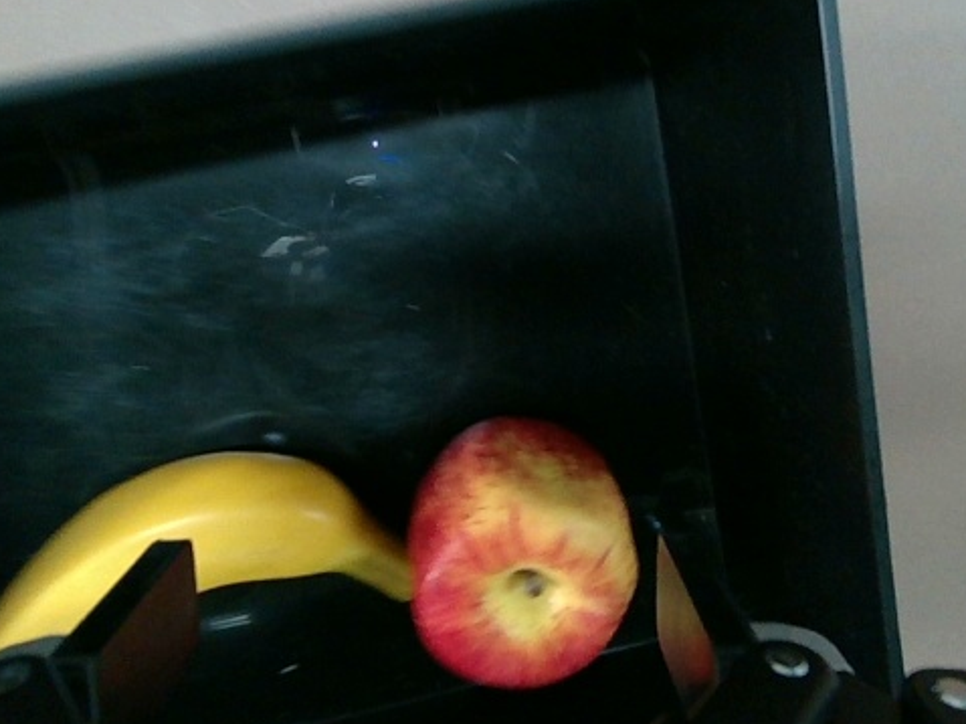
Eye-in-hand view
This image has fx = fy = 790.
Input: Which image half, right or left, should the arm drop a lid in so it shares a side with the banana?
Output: Left
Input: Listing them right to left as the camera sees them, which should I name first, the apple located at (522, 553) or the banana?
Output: The apple
